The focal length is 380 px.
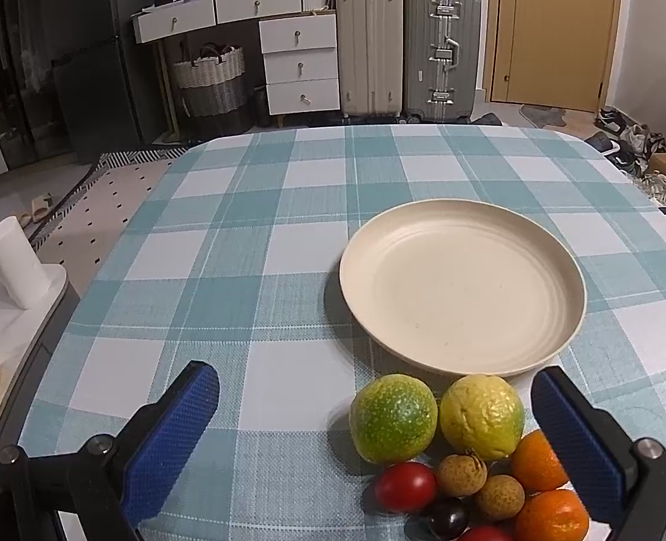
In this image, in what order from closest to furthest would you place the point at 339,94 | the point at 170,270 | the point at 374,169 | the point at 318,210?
the point at 170,270 < the point at 318,210 < the point at 374,169 < the point at 339,94

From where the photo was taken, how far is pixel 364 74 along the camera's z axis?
5.358 ft

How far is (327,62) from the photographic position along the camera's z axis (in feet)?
5.19

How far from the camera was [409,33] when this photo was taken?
4.932 feet

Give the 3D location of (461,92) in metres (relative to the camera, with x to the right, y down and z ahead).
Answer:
(0.639, -0.909, 1.687)

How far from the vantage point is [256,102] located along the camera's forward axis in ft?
5.87

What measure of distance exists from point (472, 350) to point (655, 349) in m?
0.18

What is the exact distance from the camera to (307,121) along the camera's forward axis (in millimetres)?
1830

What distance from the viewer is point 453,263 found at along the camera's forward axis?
342mm

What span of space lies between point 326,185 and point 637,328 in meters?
0.39

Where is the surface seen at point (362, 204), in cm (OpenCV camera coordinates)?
(3.5, -7.8, 43.6)

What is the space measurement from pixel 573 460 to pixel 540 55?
8.642 feet

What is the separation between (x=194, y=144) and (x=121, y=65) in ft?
1.88

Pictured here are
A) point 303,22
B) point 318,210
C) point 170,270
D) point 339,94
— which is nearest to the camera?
point 170,270

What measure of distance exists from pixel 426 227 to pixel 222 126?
1628mm

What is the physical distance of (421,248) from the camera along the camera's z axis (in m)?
0.36

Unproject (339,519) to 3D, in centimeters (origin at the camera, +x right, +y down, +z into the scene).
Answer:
(0.0, 14.9, 18.9)

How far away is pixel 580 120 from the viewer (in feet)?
6.45

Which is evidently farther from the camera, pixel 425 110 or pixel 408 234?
pixel 425 110

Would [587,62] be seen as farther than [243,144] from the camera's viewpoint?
Yes

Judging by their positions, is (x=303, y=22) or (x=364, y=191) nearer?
(x=364, y=191)

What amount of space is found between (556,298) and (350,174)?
12.18 inches

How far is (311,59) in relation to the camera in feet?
5.14
